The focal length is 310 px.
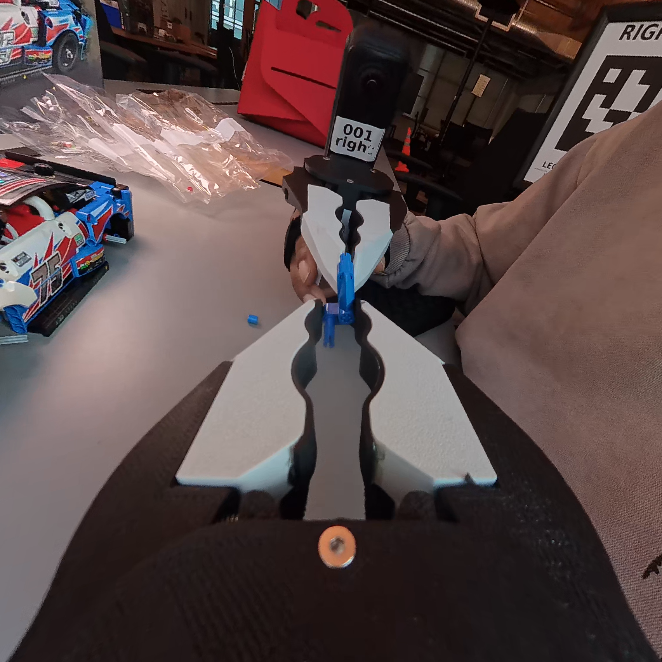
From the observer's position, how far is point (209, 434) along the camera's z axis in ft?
0.241

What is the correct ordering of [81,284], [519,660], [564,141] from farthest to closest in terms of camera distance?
[564,141]
[81,284]
[519,660]

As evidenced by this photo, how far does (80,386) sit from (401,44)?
29.5 cm

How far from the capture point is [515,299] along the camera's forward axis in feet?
0.972

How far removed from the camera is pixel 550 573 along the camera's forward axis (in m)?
0.049

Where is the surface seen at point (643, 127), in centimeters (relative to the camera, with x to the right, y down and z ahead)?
(25.6, -16.6, 25.0)

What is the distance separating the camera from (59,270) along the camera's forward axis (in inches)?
9.42

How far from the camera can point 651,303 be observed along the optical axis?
0.194 metres

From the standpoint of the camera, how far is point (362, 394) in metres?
0.261

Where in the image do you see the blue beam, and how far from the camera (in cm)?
(345, 282), 14.2 cm

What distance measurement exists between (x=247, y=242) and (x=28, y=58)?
391mm

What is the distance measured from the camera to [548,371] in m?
0.235

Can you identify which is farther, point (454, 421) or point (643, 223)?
point (643, 223)

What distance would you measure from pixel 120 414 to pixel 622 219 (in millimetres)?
380

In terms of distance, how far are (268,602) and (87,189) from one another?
1.140 ft

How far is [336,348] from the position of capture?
0.979 feet

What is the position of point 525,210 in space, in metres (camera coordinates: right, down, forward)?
(0.217, -0.134, 0.342)

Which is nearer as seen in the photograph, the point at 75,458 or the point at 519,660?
the point at 519,660
